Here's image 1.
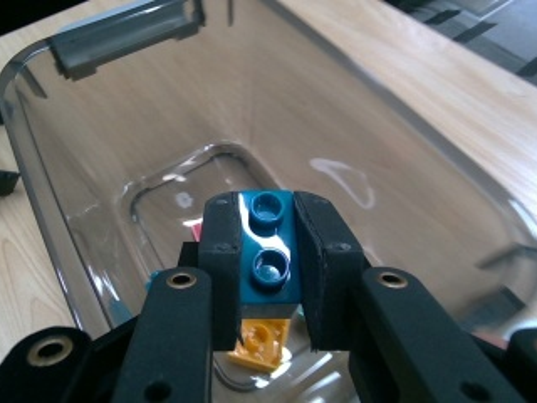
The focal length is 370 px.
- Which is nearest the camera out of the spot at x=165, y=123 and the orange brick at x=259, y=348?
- The orange brick at x=259, y=348.
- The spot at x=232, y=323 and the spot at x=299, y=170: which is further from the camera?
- The spot at x=299, y=170.
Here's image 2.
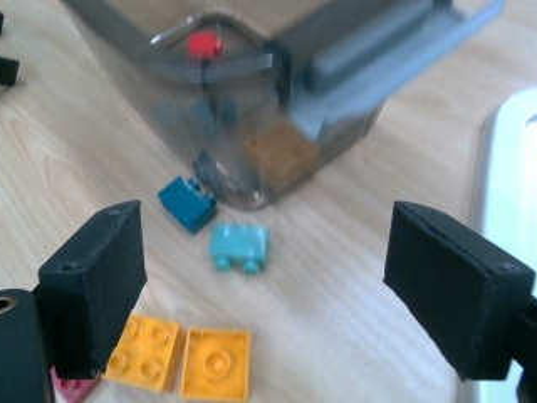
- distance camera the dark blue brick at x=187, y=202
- 216 mm.
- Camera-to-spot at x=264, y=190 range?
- 209 mm.
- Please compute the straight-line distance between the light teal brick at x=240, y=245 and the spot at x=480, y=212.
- 135 mm.
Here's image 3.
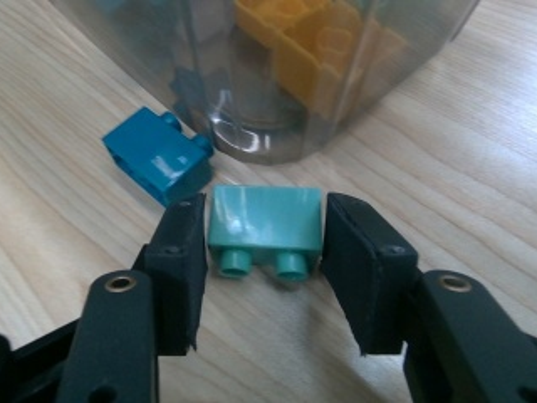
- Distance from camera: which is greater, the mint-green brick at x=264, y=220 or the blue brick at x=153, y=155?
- The blue brick.
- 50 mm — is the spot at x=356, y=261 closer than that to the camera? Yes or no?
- No.
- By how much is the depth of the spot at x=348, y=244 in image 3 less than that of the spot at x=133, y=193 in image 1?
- 211 mm.
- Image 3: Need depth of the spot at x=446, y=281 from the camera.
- 69 mm.
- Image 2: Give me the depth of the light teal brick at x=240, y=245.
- 200 mm.
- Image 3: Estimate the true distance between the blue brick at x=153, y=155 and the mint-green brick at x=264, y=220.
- 47 mm.
